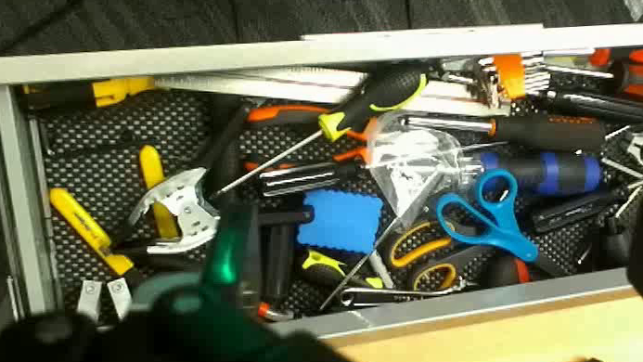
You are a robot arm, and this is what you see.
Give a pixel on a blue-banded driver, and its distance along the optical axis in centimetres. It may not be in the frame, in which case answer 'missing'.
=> [543, 174], 68 cm
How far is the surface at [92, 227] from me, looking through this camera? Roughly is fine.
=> ~56 cm.
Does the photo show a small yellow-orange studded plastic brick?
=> No.
